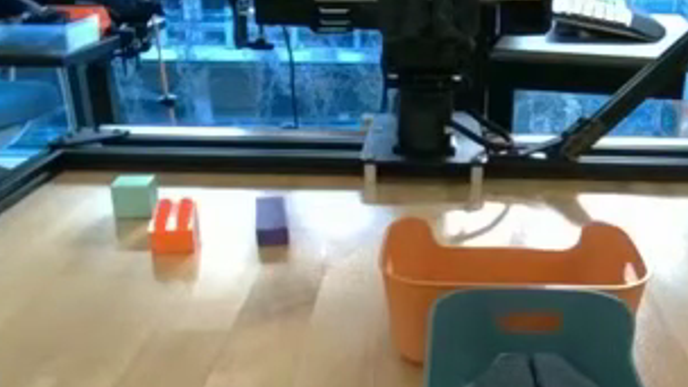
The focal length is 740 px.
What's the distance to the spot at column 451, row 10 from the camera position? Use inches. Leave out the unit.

23.0

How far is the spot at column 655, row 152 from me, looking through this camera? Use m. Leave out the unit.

0.775

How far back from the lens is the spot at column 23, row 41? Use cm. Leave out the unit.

208.7

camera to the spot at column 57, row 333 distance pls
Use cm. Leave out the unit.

48.6

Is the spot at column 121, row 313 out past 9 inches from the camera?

Yes.

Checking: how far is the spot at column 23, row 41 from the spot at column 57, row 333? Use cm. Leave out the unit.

178.8

